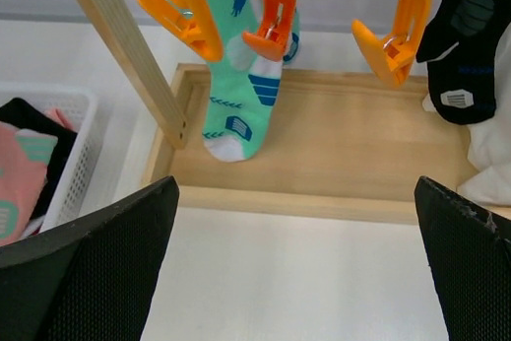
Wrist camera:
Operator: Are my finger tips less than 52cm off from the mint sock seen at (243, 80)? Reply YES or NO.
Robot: YES
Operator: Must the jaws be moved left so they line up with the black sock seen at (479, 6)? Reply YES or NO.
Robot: NO
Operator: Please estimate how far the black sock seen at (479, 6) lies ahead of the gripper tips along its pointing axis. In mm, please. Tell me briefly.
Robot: The gripper's remaining advance to be level with the black sock seen at (479, 6) is 280mm.
